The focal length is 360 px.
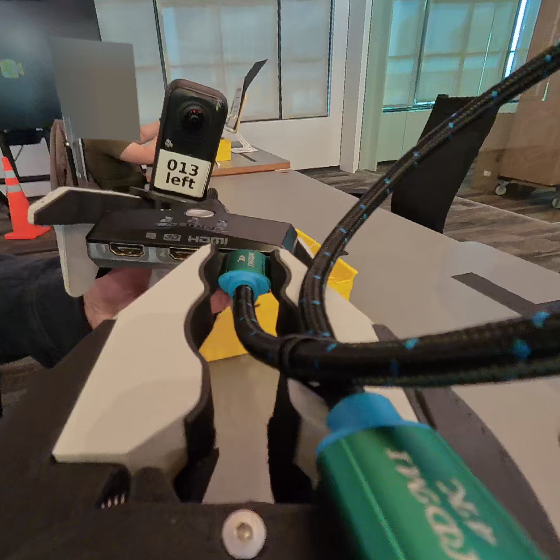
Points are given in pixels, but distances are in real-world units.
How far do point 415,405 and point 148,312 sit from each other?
0.07m

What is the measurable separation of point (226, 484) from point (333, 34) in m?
5.84

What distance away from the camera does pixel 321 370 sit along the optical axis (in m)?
0.07

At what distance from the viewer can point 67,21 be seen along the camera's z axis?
9.369 ft

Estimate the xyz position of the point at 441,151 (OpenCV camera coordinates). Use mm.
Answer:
(542, -439, 1321)

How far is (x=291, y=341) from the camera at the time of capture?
0.265 feet

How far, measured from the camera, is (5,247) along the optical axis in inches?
114.39

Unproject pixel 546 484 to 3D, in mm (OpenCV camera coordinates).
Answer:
(227, 178, 336)

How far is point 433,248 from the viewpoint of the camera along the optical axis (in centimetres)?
85.0

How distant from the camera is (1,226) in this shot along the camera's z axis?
11.031 feet

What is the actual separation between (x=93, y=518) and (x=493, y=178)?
4.73 metres

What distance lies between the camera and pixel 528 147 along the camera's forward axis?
3599 mm

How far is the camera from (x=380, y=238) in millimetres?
927

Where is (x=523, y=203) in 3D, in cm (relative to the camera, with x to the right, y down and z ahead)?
(224.3, -70.7, 367.6)

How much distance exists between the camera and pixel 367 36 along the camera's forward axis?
4.79 m
